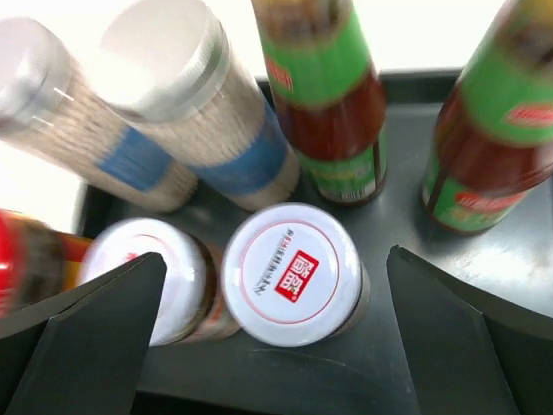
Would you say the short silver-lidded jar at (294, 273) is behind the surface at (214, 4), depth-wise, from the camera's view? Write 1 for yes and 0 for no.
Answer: 0
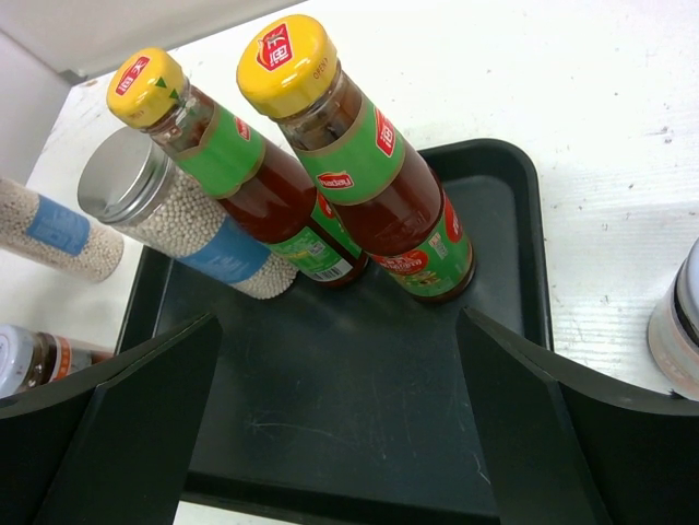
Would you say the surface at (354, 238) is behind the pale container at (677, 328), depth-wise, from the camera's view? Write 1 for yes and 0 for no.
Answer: 1
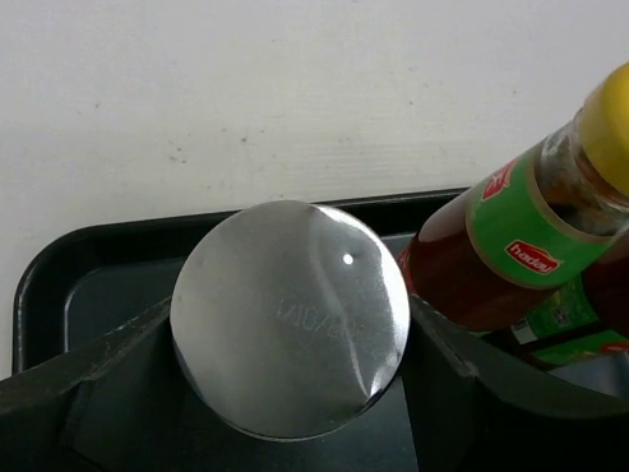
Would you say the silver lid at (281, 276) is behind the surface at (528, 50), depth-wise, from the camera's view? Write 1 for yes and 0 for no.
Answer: 0
